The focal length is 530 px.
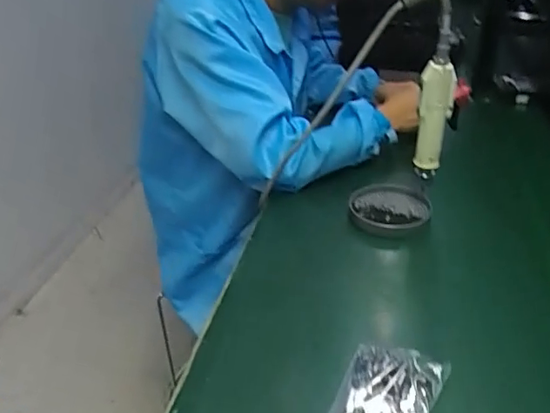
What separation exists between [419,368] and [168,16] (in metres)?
0.614

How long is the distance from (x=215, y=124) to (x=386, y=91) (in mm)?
372

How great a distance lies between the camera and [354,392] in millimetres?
480

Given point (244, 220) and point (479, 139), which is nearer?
point (244, 220)

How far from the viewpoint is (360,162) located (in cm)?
85.0

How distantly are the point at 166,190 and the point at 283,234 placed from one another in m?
0.337

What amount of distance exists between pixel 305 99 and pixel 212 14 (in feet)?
1.235

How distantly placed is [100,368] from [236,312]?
1.202m

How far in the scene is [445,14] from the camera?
613 mm

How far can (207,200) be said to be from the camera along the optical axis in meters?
0.937

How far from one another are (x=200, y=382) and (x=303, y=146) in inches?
14.16

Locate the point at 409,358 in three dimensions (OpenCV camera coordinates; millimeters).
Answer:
(128, 145, 492)

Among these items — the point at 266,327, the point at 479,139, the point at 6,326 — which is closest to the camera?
the point at 266,327

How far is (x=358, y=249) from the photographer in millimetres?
699

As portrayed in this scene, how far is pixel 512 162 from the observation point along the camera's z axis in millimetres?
1212

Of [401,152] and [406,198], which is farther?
[401,152]

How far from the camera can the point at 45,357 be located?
5.427 feet

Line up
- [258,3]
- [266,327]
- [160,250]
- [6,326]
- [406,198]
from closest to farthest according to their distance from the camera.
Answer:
[266,327]
[406,198]
[258,3]
[160,250]
[6,326]

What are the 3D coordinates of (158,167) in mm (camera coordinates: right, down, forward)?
(-201, -68, 971)

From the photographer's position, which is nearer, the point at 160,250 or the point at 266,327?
the point at 266,327

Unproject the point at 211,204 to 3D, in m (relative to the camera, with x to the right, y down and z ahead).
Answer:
(-0.108, -0.003, 0.937)

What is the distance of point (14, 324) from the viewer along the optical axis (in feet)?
5.459

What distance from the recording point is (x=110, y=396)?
1611 millimetres
